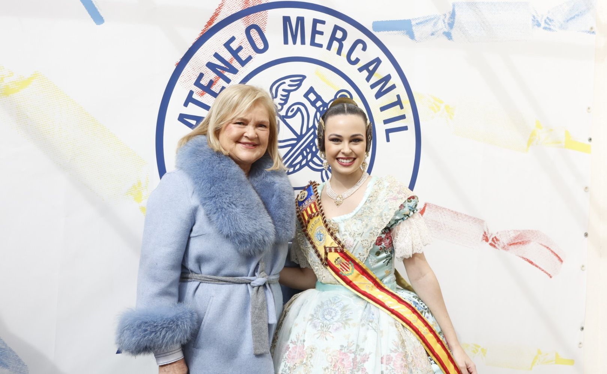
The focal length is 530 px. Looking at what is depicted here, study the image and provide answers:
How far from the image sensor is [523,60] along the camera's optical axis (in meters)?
2.33

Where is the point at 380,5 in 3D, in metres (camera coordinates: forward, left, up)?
(2.13, -0.31, 0.73)

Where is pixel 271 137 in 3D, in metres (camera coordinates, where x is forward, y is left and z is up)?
(1.60, 0.10, 0.15)

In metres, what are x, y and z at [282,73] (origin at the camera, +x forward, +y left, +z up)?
(2.01, 0.08, 0.43)

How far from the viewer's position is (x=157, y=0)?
6.07 ft

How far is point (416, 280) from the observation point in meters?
1.61

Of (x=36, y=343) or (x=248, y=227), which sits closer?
(x=248, y=227)

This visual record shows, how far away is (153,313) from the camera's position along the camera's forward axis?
127cm

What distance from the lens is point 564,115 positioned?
237 cm

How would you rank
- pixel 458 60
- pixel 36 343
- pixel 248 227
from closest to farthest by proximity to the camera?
pixel 248 227 → pixel 36 343 → pixel 458 60

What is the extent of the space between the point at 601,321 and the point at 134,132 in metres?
2.20

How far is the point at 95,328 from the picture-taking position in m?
1.80

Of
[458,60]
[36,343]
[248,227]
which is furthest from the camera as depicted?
[458,60]

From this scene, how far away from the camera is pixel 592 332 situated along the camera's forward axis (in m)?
2.42

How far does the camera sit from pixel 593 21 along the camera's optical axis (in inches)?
93.3

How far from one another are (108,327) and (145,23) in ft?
3.48

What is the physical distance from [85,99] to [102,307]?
2.33ft

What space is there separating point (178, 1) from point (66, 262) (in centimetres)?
98

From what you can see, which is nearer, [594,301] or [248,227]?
[248,227]

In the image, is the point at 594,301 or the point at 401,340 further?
the point at 594,301

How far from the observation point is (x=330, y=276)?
5.35ft

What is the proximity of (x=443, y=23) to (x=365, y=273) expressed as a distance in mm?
1212

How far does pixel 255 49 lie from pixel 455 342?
123cm
